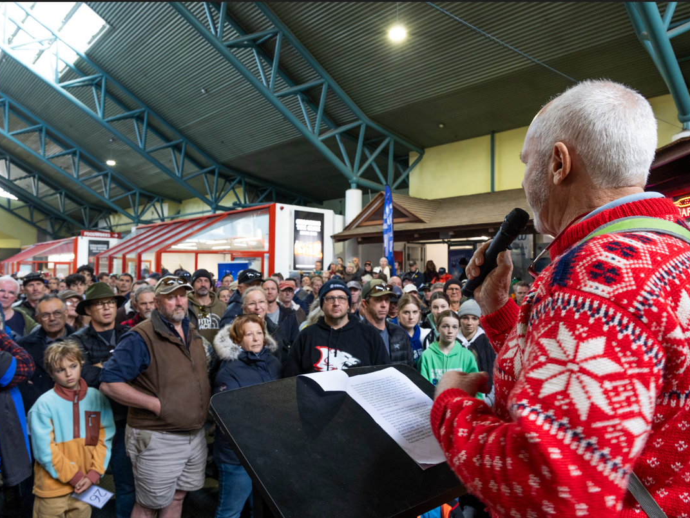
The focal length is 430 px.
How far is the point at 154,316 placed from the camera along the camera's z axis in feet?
9.59

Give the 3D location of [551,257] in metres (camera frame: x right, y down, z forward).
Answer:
(0.46, 0.00, 0.96)

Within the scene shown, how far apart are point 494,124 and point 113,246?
16.5 metres

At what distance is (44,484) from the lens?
2.72 metres

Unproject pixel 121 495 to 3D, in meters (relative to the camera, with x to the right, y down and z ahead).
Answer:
(-1.60, 1.70, 3.05)

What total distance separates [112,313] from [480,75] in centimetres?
896

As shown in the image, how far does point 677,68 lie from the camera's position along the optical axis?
20.3ft

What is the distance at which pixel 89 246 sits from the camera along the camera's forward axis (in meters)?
19.7

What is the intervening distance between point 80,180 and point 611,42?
22.5 m

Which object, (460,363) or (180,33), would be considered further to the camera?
(180,33)

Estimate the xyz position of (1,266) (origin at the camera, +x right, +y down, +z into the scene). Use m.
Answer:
(-21.68, 0.45, 26.70)

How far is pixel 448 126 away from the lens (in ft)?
39.4

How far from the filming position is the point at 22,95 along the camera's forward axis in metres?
17.5

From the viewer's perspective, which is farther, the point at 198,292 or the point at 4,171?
the point at 4,171

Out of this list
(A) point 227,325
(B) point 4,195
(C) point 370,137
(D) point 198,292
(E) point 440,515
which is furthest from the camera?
(B) point 4,195

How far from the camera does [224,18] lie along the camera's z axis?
10005 mm

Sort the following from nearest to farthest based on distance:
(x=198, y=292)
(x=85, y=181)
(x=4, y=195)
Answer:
(x=198, y=292) → (x=85, y=181) → (x=4, y=195)

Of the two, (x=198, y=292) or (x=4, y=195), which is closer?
(x=198, y=292)

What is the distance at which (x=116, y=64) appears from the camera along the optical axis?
45.2 feet

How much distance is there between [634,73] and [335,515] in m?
10.8

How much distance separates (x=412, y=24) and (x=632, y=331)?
31.2 ft

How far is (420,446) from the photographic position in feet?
3.26

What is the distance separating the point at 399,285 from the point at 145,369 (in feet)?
16.9
